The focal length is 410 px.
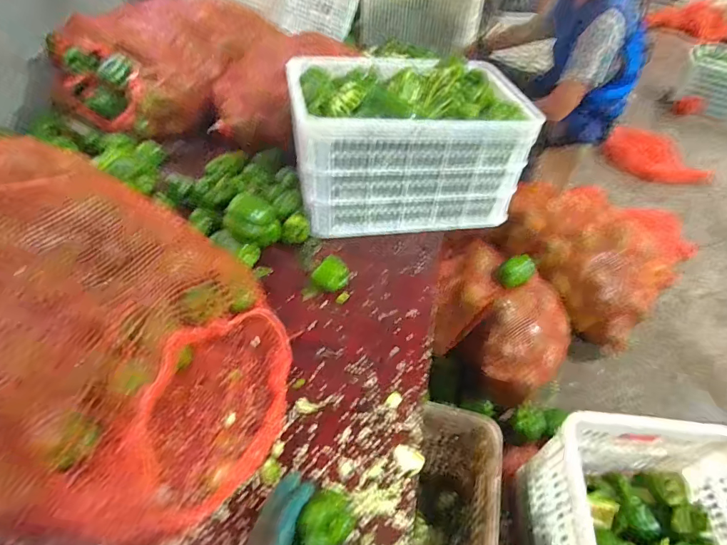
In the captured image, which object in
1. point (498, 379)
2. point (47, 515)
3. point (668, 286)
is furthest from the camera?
point (668, 286)

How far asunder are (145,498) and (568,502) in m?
0.623

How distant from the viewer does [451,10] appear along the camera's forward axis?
5.317 feet

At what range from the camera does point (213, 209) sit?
0.907m

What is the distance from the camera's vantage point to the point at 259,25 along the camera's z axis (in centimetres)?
127.0

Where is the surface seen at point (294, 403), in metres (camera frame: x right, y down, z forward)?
(-0.104, 0.204, 0.653)

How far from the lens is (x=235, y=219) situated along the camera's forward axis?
78.5 cm

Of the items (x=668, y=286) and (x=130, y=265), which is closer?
(x=130, y=265)

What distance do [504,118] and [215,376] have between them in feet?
2.448

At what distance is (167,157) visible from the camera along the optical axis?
1.106 m

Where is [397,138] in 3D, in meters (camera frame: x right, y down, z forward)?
(0.070, -0.265, 0.805)

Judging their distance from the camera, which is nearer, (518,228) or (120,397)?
(120,397)

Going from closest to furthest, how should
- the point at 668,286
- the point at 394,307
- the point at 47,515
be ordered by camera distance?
the point at 47,515, the point at 394,307, the point at 668,286

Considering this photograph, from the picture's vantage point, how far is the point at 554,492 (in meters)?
0.674

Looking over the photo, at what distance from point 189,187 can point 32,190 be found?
0.313m

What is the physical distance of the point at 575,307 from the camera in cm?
103.9

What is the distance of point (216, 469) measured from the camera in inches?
22.63

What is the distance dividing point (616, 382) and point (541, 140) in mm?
817

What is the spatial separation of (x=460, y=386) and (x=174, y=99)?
1008mm

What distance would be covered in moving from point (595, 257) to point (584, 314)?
15.8cm

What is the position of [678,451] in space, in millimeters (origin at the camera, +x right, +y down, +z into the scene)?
(598, 339, 708)

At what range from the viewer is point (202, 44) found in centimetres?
120.4

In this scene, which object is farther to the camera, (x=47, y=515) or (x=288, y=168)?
(x=288, y=168)
